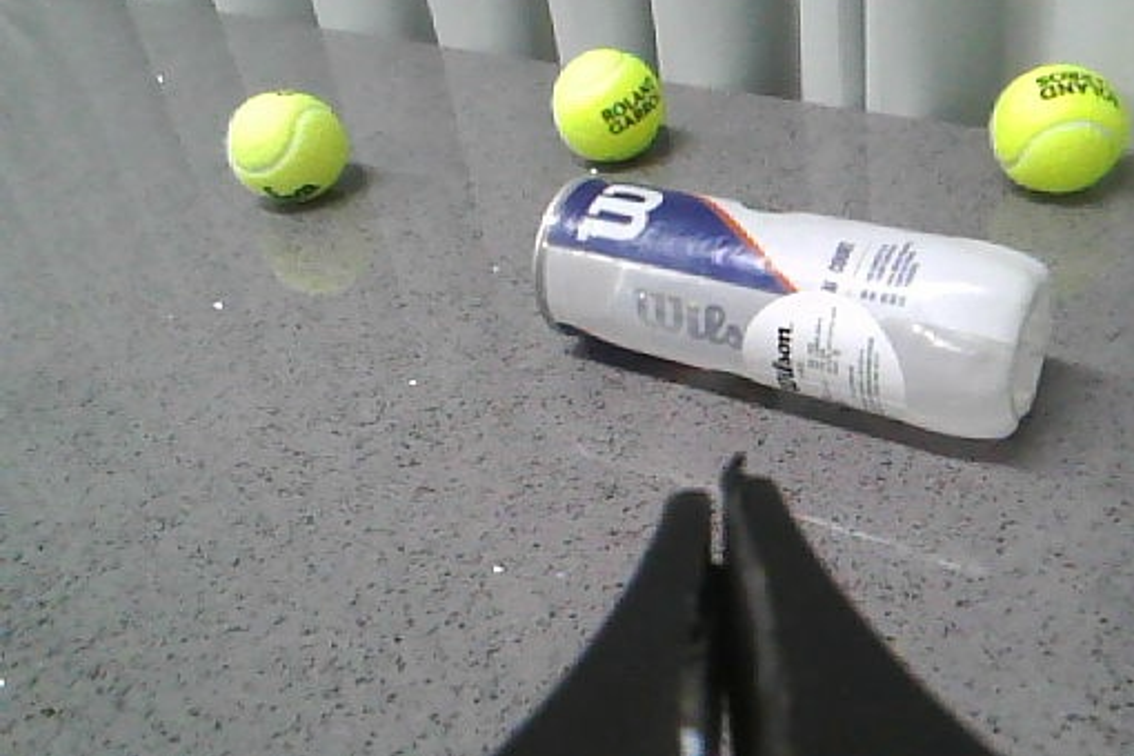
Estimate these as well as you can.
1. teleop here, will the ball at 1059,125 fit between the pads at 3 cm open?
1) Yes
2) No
2
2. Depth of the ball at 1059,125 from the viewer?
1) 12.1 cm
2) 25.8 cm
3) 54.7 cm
3
